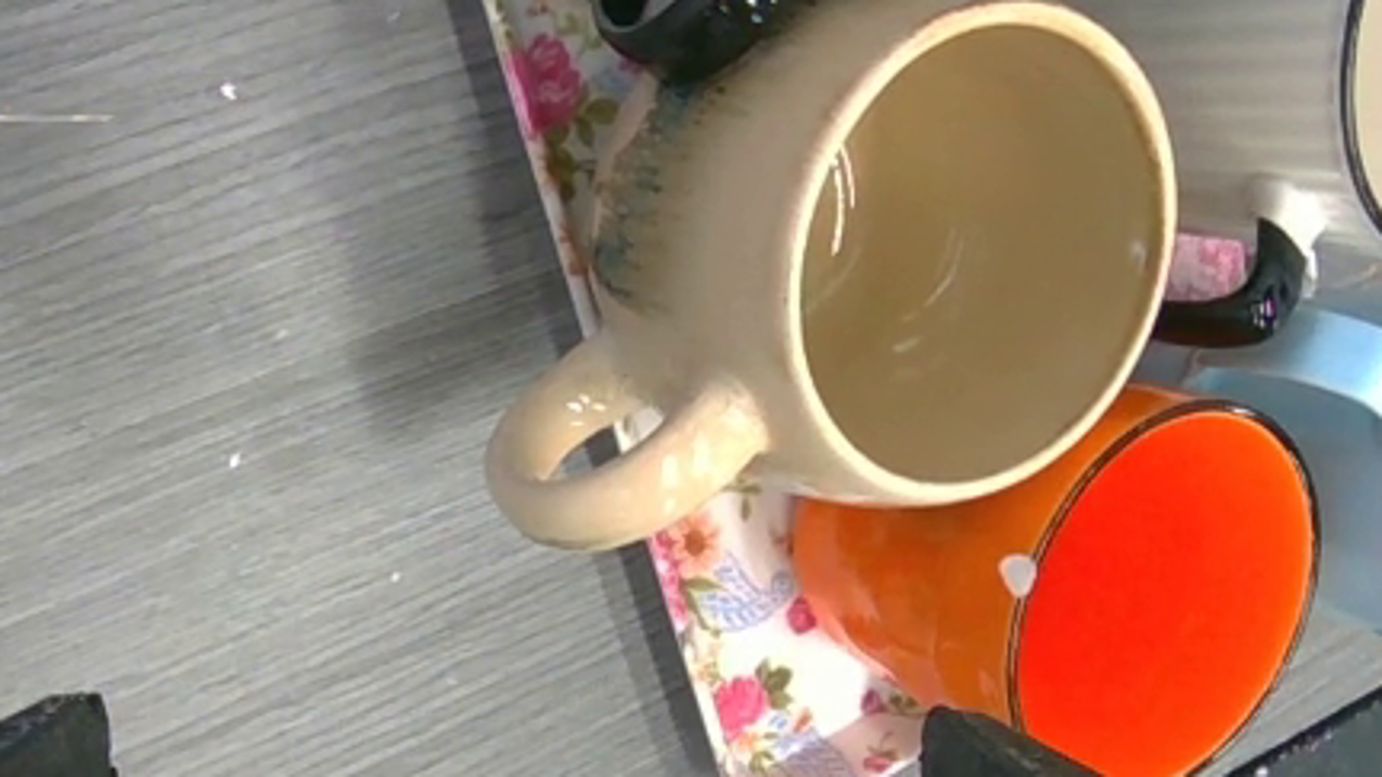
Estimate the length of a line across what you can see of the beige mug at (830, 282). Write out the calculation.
Actual size: about 10.3 cm
Edges: (597, 190), (1115, 395)
Apparent size = sqrt((1115 - 597)^2 + (395 - 190)^2) = 557 px
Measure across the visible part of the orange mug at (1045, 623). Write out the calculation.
Actual size: about 9.4 cm
Edges: (893, 677), (1315, 528)
Apparent size = sqrt((1315 - 893)^2 + (677 - 528)^2) = 448 px
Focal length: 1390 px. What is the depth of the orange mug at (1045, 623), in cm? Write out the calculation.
Depth = focal length * actual size / apparent size = 1390 * 9.4 / 448 = 29.2 cm
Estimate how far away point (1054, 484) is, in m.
0.266
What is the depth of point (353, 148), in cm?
28.0
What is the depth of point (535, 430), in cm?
26.0
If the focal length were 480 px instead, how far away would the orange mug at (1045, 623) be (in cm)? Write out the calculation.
Depth = focal length * actual size / apparent size = 480 * 9.4 / 448 = 10.1 cm
